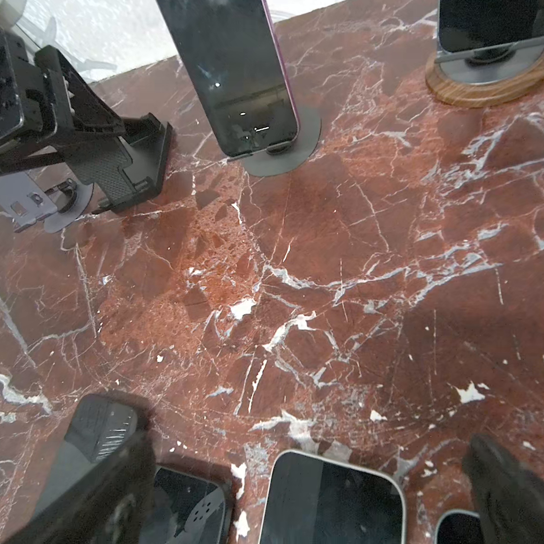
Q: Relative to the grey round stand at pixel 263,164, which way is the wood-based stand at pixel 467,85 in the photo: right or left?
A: Right
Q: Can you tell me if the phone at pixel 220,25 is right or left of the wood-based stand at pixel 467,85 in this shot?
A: Left
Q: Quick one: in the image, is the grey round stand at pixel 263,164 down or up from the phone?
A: Down
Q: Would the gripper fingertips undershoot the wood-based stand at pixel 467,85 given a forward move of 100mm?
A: Yes
